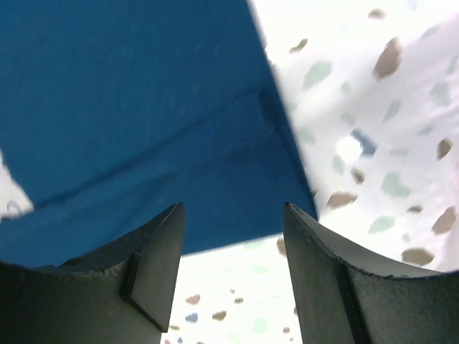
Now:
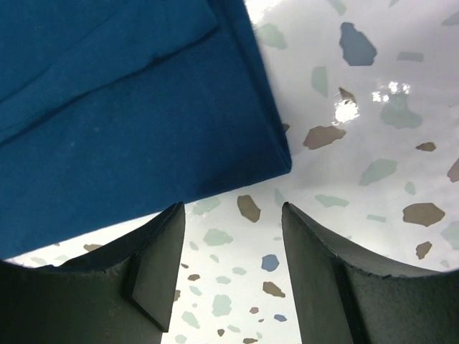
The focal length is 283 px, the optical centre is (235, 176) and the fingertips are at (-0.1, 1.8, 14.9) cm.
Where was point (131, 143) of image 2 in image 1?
[203, 200]
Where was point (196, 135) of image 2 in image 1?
[251, 197]
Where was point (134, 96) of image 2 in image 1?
[209, 172]
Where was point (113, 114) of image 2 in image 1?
[192, 182]
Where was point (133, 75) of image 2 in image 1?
[211, 160]
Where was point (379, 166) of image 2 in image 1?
[382, 221]
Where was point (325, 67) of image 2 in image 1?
[341, 156]
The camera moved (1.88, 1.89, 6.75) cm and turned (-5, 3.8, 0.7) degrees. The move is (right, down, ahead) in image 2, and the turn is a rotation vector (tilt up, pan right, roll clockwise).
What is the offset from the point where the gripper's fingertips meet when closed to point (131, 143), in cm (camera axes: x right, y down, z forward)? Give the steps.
Same point in image 1: (203, 200)
Lens distortion: small
Without the rotation = (203, 200) rotated by (5, -3.8, -0.7) degrees = (184, 176)
Parallax in x = 184 - 131 = 53 px
Pixels from centre = 184 - 235 = -51 px
Depth = (focal length * move right - pixels from centre * move ahead) / parallax = (283 * 1.88 - (-51) * 6.75) / 53 = (532.04 - (-344.25)) / 53 = 876.29 / 53 = 16.5 cm
Right of the camera = (x - centre x) * depth / focal length = (131 - 235) * 16.5 / 283 = -6.1 cm
Down from the camera = (y - centre y) * depth / focal length = (143 - 176) * 16.5 / 283 = -1.9 cm
Offset = (right, down, depth) - fingertips = (-6.1, -1.9, 16.5) - (-0.1, 1.8, 14.9) = (-6.0, -3.7, 1.6) cm
Between the fingers? no
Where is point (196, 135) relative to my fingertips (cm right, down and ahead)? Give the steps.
Same point in image 1: (251, 197)
Lens distortion: small
Without the rotation = (251, 197) rotated by (5, -3.8, -0.7) degrees = (232, 172)
Parallax in y = 172 - 135 = 37 px
Pixels from centre = 172 - 176 = -4 px
Depth = (focal length * move down - pixels from centre * move ahead) / parallax = (283 * 1.89 - (-4) * 6.75) / 37 = (534.87 - (-27)) / 37 = 561.87 / 37 = 15.2 cm
Right of the camera = (x - centre x) * depth / focal length = (196 - 235) * 15.2 / 283 = -2.1 cm
Down from the camera = (y - centre y) * depth / focal length = (135 - 176) * 15.2 / 283 = -2.2 cm
Offset = (right, down, depth) - fingertips = (-2.1, -2.2, 15.2) - (-0.1, 1.8, 14.9) = (-2.0, -4.0, 0.3) cm
Between the fingers? no
